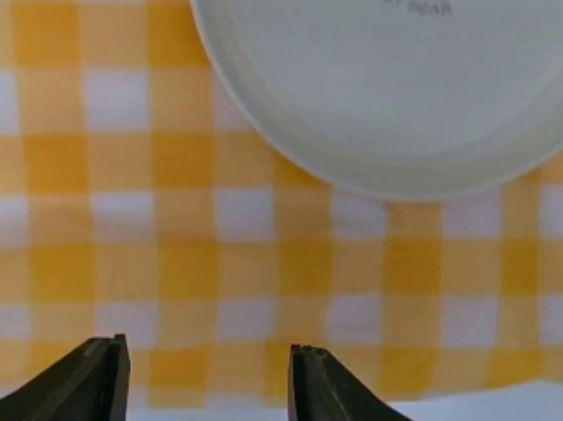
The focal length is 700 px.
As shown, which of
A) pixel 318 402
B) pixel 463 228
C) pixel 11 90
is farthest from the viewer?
pixel 463 228

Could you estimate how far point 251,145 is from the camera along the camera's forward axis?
0.299 m

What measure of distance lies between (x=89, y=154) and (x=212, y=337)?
94 mm

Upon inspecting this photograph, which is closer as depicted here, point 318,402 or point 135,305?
point 318,402

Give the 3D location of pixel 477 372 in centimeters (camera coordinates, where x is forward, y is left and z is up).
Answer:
(32.1, -9.0, -7.5)

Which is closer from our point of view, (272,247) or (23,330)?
(23,330)

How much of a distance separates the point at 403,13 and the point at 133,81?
0.116 metres

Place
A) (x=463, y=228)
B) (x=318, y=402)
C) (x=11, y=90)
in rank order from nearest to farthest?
1. (x=318, y=402)
2. (x=11, y=90)
3. (x=463, y=228)

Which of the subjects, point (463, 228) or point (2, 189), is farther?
point (463, 228)

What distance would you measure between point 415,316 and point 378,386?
0.037 meters

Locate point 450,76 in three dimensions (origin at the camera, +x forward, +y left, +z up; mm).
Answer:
(312, -72, 57)

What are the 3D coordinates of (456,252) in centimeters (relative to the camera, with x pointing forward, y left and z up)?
(32.3, -7.9, -2.0)

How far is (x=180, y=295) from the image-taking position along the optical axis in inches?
11.45

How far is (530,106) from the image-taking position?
318 millimetres

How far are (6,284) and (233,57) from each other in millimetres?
128

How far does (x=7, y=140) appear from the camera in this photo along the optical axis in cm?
27.7

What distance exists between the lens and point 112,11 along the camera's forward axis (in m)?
0.276

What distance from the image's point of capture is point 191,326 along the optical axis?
29.6 cm

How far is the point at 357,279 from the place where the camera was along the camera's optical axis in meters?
0.316

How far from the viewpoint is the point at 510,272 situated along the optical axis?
32.8 cm

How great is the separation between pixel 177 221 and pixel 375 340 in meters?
0.106

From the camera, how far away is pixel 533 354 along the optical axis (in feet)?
1.082

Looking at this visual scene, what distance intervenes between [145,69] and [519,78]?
162mm
